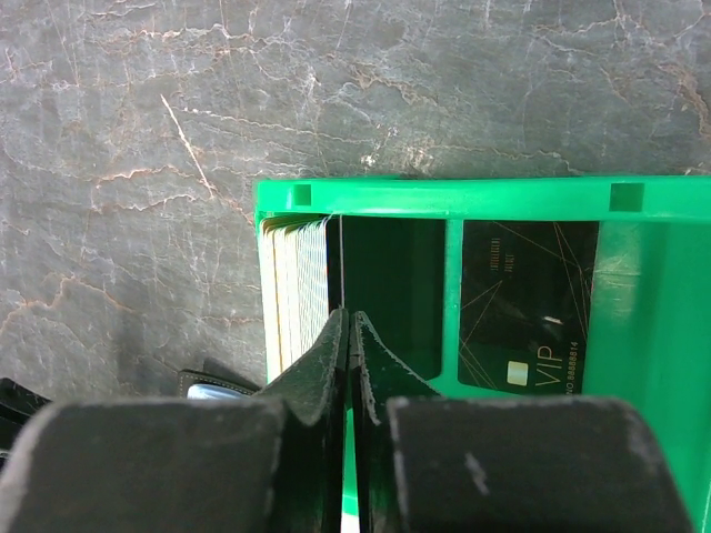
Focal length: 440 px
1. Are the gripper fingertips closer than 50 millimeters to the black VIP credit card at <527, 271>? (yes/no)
No.
